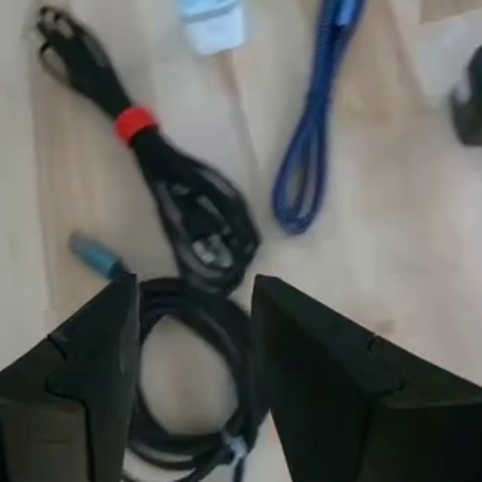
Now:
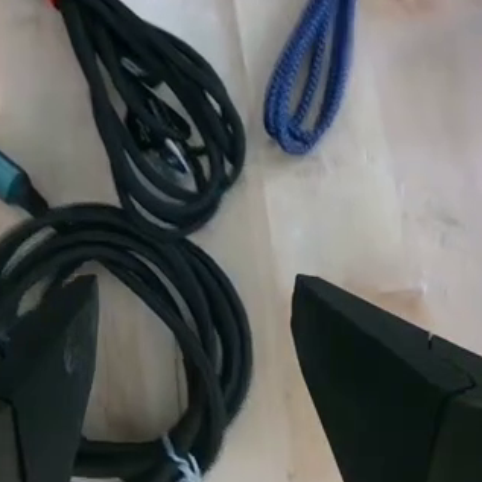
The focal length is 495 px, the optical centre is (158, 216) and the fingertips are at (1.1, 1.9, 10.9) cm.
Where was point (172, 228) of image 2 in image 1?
[217, 291]
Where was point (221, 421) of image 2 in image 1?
[257, 416]
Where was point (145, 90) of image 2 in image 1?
[190, 202]
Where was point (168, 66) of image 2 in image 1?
[205, 184]
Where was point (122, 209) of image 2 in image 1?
[182, 280]
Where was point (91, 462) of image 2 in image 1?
[170, 448]
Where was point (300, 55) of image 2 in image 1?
[294, 164]
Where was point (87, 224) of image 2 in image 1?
[162, 292]
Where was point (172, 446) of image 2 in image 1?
[227, 434]
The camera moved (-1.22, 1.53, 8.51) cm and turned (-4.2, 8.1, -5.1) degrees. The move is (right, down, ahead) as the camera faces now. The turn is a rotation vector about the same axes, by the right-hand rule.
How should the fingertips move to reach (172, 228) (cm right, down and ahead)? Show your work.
In image 1: (217, 291)
Lens distortion: small
With the camera's turn undone = (217, 291) rotated by (4.2, -8.1, 5.1) degrees = (141, 256)
Shift in x = 141 - 172 = -31 px
Pixels from centre = 141 - 158 = -17 px
Depth = (focal length × move right - pixels from centre × move ahead) / shift = (495 × (-1.22) - (-17) × 8.51) / (-31) = (-603.9 - (-144.67)) / (-31) = -459.23 / (-31) = 14.8 cm
Right of the camera = (x - centre x) × depth / focal length = (172 - 158) × 14.8 / 495 = 0.4 cm
Down from the camera = (y - centre y) × depth / focal length = (228 - 216) × 14.8 / 495 = 0.4 cm
Offset = (right, down, depth) - fingertips = (0.4, 0.4, 14.8) - (1.1, 1.9, 10.9) = (-0.7, -1.5, 3.9) cm
Between the fingers? no
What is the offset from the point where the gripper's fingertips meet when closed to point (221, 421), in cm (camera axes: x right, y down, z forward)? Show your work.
In image 1: (257, 416)
Lens distortion: small
With the camera's turn undone = (257, 416) rotated by (4.2, -8.1, 5.1) degrees = (168, 377)
Shift in x = 168 - 221 = -53 px
Pixels from centre = 168 - 158 = 10 px
Depth = (focal length × move right - pixels from centre × move ahead) / shift = (495 × (-1.22) - 10 × 8.51) / (-53) = (-603.9 - 85.1) / (-53) = -689 / (-53) = 13.0 cm
Right of the camera = (x - centre x) × depth / focal length = (221 - 158) × 13.0 / 495 = 1.7 cm
Down from the camera = (y - centre y) × depth / focal length = (421 - 216) × 13.0 / 495 = 5.4 cm
Offset = (right, down, depth) - fingertips = (1.7, 5.4, 13.0) - (1.1, 1.9, 10.9) = (0.6, 3.5, 2.1) cm
Between the fingers? no
